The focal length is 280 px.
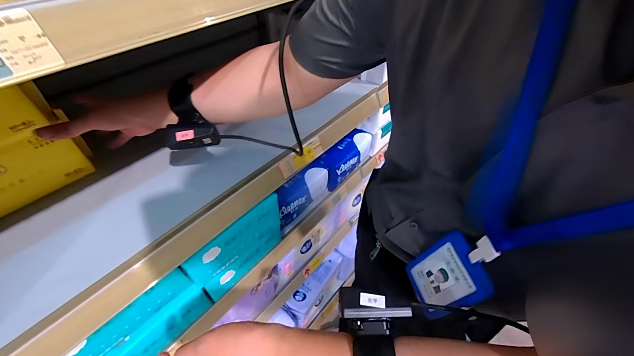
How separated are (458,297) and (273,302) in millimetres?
730

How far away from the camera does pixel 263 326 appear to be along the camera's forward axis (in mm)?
262

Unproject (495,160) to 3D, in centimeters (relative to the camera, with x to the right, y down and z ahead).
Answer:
(13.5, -1.3, 21.0)

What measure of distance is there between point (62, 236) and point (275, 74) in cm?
38.7

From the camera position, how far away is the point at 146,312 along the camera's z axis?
462mm

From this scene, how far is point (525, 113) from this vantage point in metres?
0.178

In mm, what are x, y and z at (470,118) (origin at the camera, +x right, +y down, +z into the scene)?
(118, -46, 213)

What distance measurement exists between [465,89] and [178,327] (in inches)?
23.45

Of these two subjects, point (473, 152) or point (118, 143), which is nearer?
point (473, 152)

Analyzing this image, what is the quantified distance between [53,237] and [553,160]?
58.8 centimetres

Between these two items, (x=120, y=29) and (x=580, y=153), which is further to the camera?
(x=120, y=29)

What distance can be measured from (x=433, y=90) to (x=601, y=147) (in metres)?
0.113

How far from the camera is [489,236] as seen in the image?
0.822 ft

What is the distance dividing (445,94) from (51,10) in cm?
29.6

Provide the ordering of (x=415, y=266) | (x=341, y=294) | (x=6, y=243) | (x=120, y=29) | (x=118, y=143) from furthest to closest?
(x=118, y=143)
(x=6, y=243)
(x=415, y=266)
(x=341, y=294)
(x=120, y=29)

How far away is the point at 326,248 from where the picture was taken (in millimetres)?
1047

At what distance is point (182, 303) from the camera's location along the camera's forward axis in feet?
1.666

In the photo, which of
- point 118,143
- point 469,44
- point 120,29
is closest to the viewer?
point 469,44

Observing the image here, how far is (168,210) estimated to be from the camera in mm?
444

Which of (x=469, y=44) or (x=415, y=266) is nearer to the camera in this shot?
(x=469, y=44)

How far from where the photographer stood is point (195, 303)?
529 mm

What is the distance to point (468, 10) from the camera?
0.605 feet

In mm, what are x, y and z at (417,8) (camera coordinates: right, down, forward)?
(76, -130, 211)
